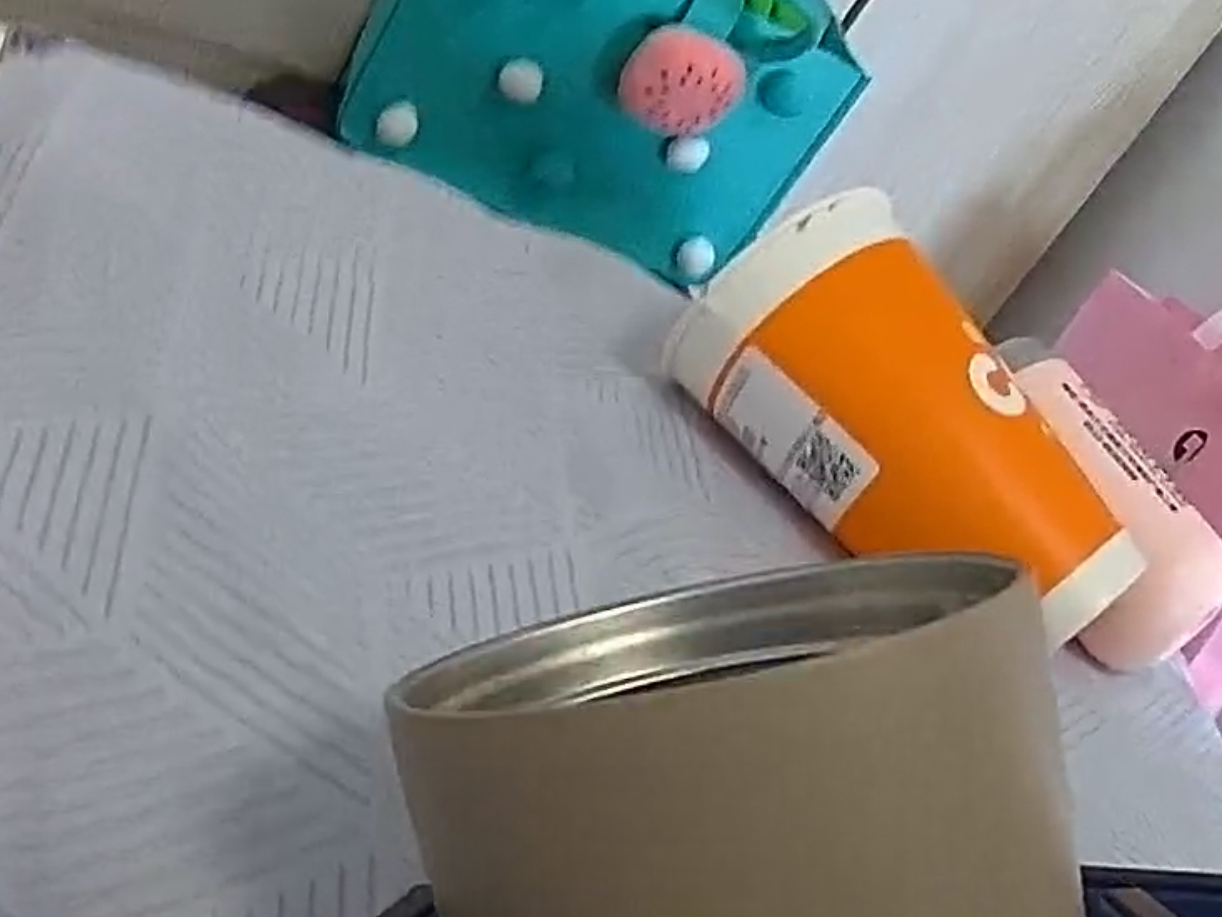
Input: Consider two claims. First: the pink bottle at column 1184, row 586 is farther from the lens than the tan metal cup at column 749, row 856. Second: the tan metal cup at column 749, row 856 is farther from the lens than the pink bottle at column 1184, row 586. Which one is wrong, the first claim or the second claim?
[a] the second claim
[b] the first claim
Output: a
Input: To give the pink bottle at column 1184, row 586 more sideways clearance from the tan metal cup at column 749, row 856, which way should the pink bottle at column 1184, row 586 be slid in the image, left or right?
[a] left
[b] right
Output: b
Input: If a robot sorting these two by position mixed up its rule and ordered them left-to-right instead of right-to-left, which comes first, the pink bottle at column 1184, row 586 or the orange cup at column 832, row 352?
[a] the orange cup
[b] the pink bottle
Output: a
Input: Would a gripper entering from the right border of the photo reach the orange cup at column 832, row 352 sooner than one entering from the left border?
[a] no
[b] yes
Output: b
